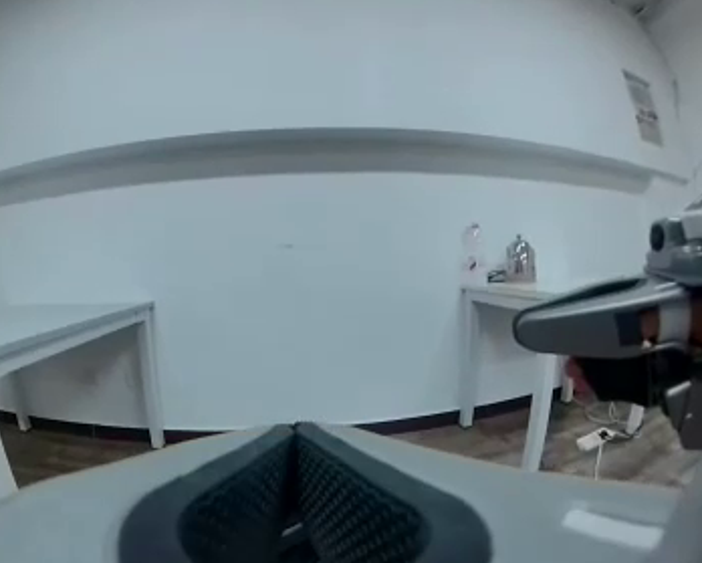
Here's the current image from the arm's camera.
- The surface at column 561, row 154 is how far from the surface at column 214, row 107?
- 1.92 metres
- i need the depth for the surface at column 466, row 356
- 1.58 metres
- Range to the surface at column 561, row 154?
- 1.63 metres
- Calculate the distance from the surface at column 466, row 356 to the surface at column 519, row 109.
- 1.34 metres
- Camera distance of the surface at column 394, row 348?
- 1.52 metres
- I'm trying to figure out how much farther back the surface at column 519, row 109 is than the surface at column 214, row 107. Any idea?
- 0.32 metres
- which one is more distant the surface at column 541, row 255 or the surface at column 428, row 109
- the surface at column 541, row 255
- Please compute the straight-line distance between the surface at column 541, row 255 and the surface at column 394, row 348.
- 1.02 metres
